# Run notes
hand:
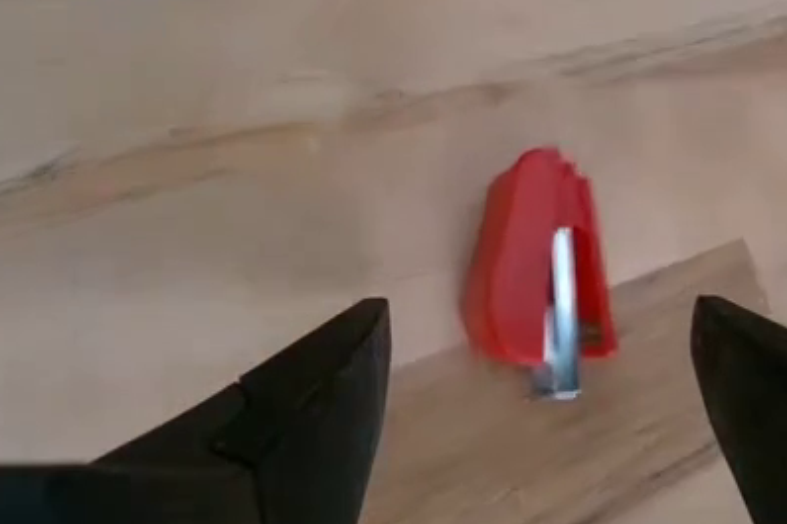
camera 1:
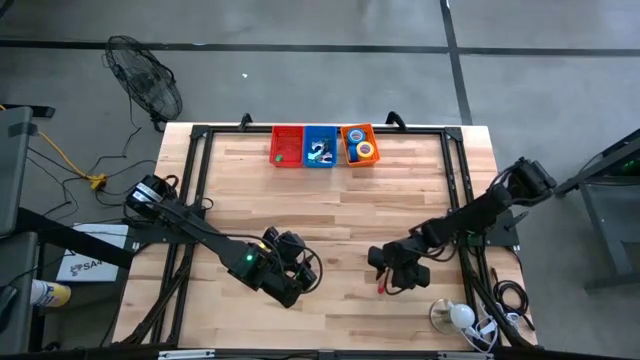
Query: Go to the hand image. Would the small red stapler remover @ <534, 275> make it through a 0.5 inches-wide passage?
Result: No
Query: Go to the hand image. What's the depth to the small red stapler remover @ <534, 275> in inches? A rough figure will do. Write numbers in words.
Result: Five inches
